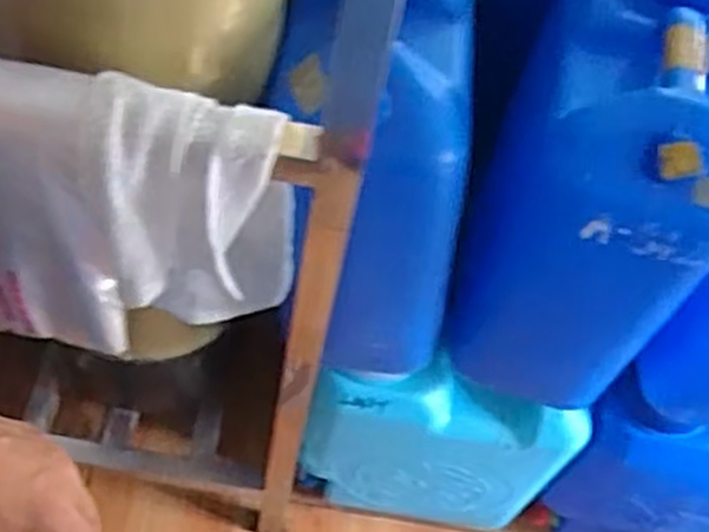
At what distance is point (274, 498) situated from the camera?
139.8 centimetres

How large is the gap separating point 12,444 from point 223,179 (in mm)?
209

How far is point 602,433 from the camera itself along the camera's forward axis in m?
1.115

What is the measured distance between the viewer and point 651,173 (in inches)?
27.75

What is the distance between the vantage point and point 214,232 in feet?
2.021

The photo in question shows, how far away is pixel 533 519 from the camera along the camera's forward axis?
1383 mm

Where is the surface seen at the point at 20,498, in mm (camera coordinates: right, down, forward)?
(-184, 127, 503)

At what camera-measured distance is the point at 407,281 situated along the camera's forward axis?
853 mm

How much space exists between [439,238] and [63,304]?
31.9 cm

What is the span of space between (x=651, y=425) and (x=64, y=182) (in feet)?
2.466

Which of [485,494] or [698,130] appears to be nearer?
[698,130]

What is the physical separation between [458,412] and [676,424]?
0.243 metres

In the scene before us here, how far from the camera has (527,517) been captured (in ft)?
4.553

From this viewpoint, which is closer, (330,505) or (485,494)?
(485,494)

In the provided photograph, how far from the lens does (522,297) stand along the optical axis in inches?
36.77

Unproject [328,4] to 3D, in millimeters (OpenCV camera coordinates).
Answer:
(-22, -225, 768)

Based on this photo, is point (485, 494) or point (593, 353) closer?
point (593, 353)

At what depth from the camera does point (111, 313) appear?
73.4 centimetres

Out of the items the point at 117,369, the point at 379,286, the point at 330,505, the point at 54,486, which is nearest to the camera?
the point at 54,486

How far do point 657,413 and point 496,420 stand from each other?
0.583 ft

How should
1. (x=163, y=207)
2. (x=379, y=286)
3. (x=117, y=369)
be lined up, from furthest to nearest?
(x=117, y=369)
(x=379, y=286)
(x=163, y=207)

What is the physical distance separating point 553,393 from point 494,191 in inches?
9.89

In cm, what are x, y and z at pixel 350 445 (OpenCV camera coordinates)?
(-0.6, 22.4, 117.2)
